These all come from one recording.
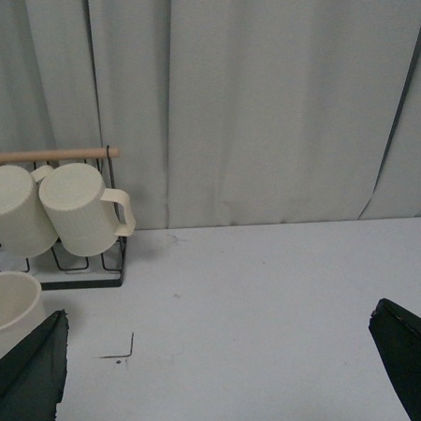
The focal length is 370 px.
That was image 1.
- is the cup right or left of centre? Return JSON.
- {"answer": "left"}
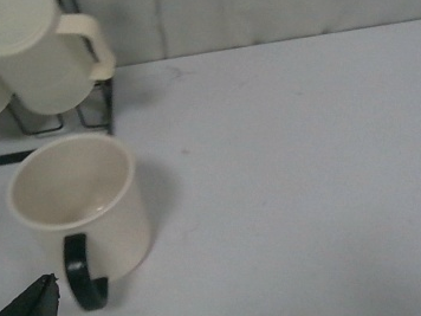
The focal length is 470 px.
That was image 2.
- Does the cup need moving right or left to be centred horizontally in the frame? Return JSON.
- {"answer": "right"}
